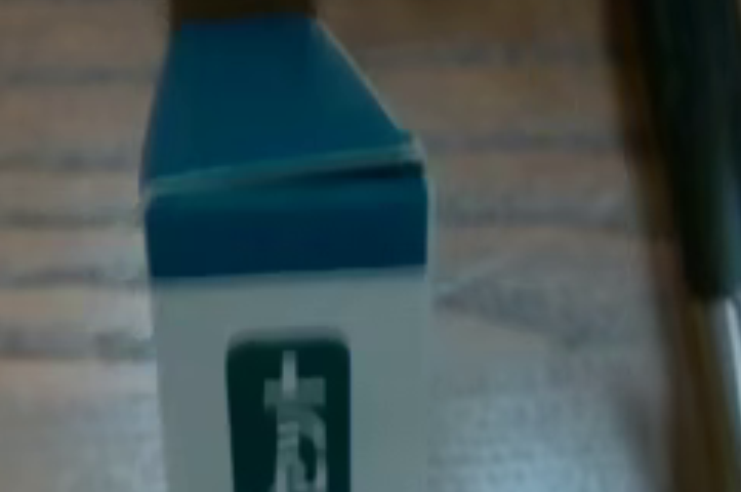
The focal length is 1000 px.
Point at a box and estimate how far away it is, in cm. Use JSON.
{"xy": [281, 167], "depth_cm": 7.0}
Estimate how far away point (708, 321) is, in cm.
13.8
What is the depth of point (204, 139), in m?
0.079
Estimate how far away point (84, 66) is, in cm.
14.2
